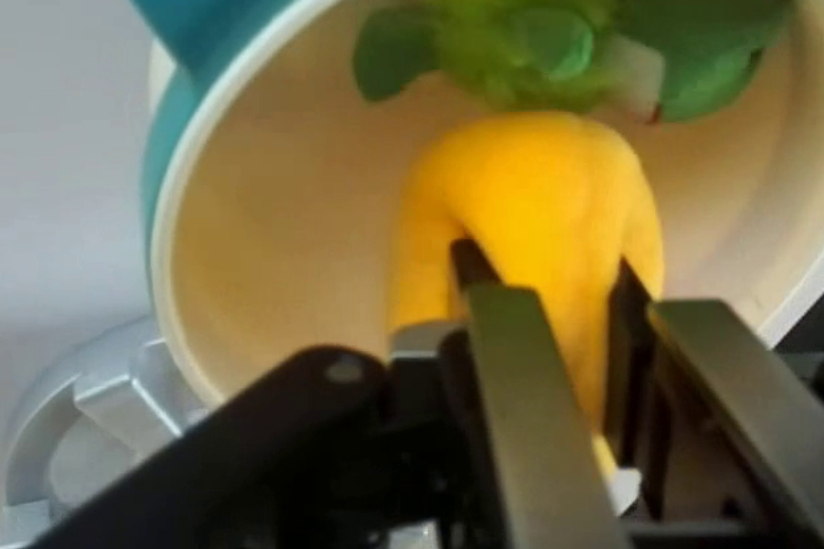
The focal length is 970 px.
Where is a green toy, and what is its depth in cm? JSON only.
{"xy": [573, 16], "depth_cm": 15.5}
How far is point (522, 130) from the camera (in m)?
0.16
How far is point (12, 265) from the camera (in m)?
0.25
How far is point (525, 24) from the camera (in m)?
0.16
